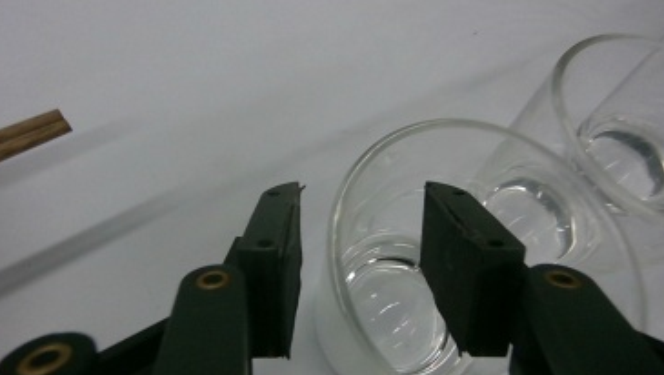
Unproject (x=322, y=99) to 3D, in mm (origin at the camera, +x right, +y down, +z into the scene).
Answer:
(-5, -47, 212)

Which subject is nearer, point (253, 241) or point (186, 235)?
point (253, 241)

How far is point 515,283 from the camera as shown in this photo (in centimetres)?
7.3

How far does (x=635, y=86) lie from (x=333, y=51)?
146 mm

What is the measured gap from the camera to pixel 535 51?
0.831 feet

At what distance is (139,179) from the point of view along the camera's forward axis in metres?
0.177

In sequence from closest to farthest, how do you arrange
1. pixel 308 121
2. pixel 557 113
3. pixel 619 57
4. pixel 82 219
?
pixel 557 113, pixel 619 57, pixel 82 219, pixel 308 121

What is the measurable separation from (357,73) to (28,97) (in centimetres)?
16.7

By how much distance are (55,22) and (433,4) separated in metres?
0.226

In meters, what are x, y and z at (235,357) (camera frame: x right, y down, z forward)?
(-0.013, 0.023, 0.053)

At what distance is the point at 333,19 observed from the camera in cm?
24.2

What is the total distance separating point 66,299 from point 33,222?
38mm

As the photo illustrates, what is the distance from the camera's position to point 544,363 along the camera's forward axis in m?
0.061

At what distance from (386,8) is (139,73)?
155 millimetres

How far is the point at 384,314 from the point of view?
0.531ft

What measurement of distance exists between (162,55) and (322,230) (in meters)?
0.130

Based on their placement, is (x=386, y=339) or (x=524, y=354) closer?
(x=524, y=354)

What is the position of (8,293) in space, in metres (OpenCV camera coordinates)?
(-0.124, 0.041, 0.149)

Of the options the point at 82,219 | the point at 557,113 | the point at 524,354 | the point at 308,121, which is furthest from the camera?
the point at 308,121

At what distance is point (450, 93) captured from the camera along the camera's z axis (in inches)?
8.91

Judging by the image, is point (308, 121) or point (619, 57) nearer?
point (619, 57)

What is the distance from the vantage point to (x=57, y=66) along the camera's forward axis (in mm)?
199

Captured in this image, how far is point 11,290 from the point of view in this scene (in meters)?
0.149
